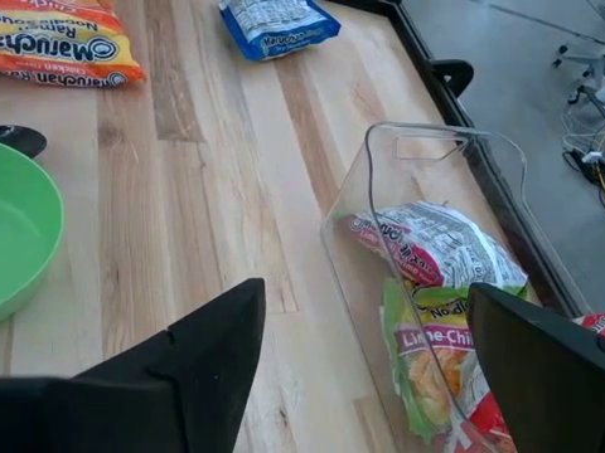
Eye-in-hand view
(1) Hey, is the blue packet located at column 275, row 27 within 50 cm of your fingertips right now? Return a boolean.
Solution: True
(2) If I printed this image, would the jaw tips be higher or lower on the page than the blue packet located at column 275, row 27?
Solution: Lower
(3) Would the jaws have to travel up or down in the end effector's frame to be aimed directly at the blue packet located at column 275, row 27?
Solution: Up
